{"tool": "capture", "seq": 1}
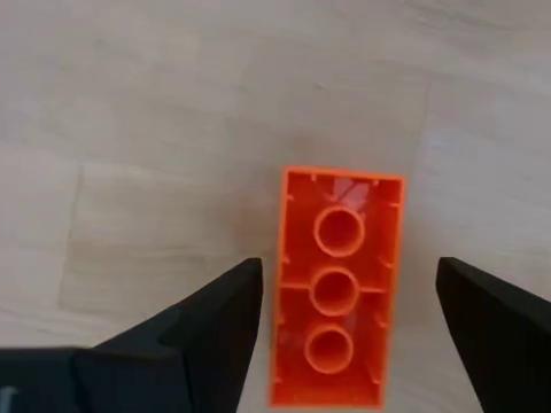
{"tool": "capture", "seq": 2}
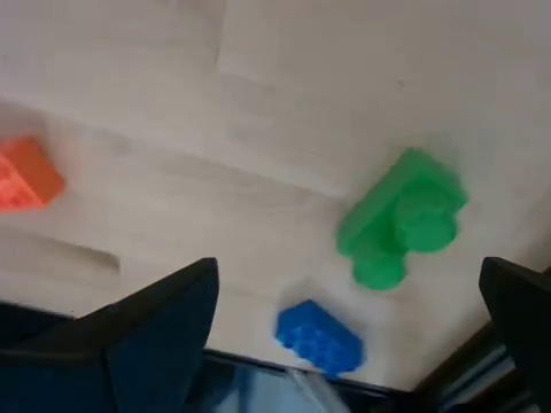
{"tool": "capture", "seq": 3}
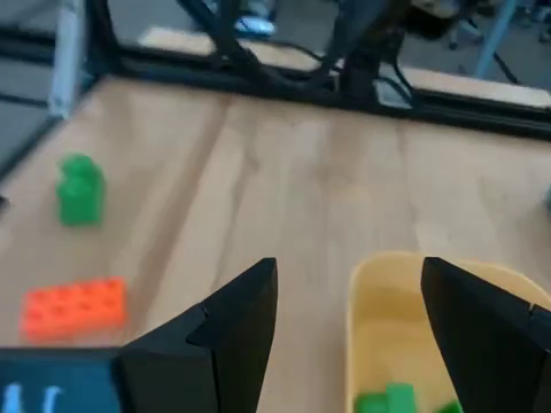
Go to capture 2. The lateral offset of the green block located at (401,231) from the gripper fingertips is 1.1 in to the right.
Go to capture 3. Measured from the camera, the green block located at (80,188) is 12.4 in away.
